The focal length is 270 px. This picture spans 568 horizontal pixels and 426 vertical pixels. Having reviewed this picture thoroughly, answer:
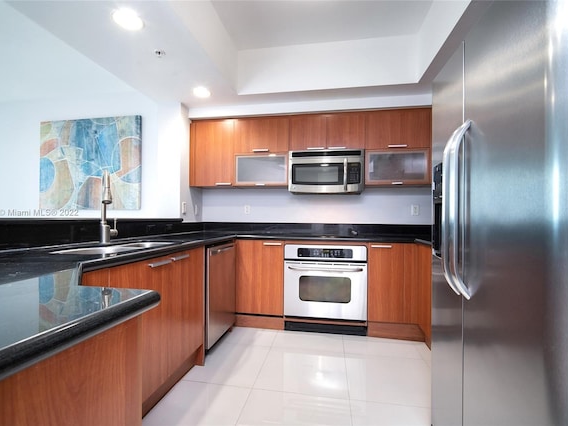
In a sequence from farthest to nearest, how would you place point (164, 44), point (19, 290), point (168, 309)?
point (164, 44), point (168, 309), point (19, 290)

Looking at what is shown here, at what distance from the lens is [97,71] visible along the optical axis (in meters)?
2.75

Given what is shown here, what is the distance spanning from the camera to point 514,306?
31.1 inches

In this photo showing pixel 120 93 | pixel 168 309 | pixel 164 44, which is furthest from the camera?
pixel 120 93

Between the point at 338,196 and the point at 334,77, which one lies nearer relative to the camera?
the point at 334,77

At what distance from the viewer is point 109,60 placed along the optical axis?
6.55 ft

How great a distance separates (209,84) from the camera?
7.99 feet

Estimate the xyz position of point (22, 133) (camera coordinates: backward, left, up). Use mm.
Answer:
(-3256, 3280, 995)

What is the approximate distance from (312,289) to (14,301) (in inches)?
90.6

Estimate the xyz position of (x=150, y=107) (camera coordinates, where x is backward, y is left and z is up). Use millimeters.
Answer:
(-3030, 1522, 1198)

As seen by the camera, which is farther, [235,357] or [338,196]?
[338,196]

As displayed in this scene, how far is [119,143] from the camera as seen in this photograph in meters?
3.03

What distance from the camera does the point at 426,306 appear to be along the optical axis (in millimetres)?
2270

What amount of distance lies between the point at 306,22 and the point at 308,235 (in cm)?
195

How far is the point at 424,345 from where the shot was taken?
240 cm

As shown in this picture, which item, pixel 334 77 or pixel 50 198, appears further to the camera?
pixel 50 198

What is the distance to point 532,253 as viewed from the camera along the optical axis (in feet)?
2.36

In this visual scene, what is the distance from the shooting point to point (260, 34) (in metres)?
2.41

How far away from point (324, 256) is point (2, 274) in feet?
7.15

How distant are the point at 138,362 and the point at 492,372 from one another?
3.42 ft

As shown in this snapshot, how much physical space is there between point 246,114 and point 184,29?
4.12 feet

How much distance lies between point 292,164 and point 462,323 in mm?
2068

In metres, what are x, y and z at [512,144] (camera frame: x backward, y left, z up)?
(-0.80, -0.63, 0.19)
